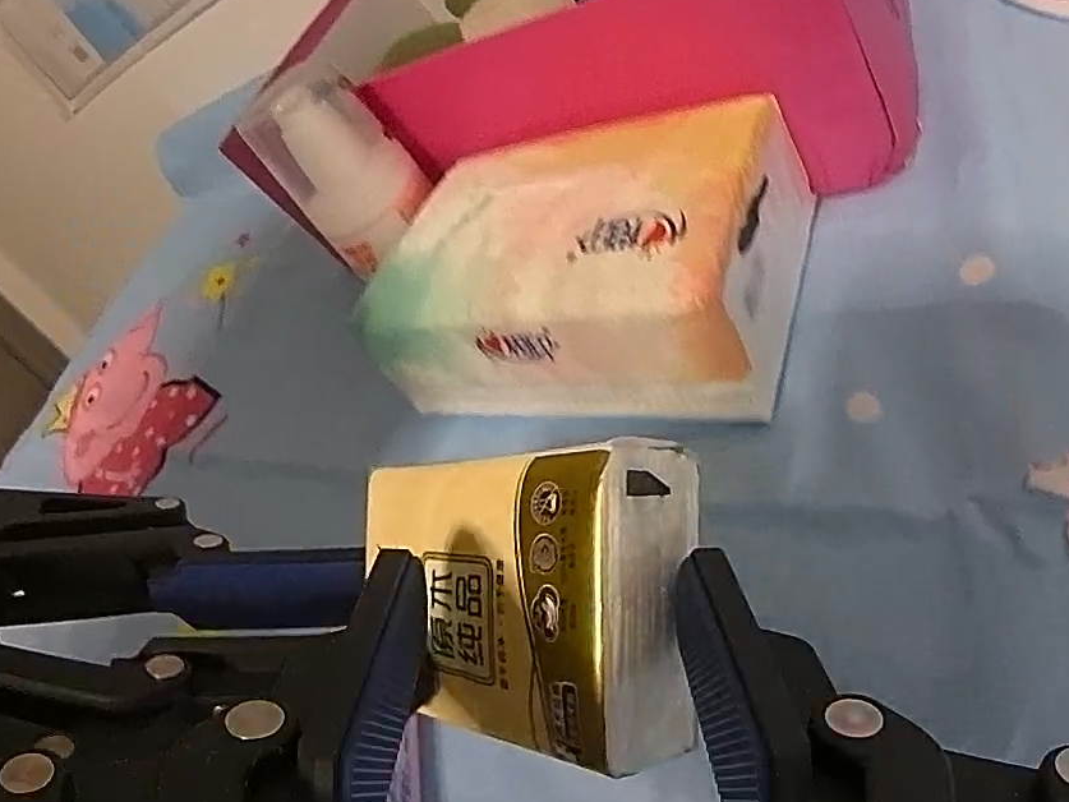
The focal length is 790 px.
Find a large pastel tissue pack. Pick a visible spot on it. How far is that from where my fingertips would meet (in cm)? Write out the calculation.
Where the fingertips would meet: pixel (557, 588), depth ≈ 12.9 cm
Large pastel tissue pack: pixel (620, 270), depth ≈ 19.3 cm
Ahead = object depth − fingertip depth = 19.3 − 12.9 = 6.4 cm
Right of the fingertips ≈ 1.6 cm
Down from the fingertips ≈ -6.2 cm
Total distance = √(ahead² + right² + down²) = √(6.4² + 1.6² + (-6.2)²) = 9.1 cm
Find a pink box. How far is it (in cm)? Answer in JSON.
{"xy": [803, 22], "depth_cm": 19.6}
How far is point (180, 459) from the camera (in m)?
0.362
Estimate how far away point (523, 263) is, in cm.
21.4
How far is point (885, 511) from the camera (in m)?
0.172
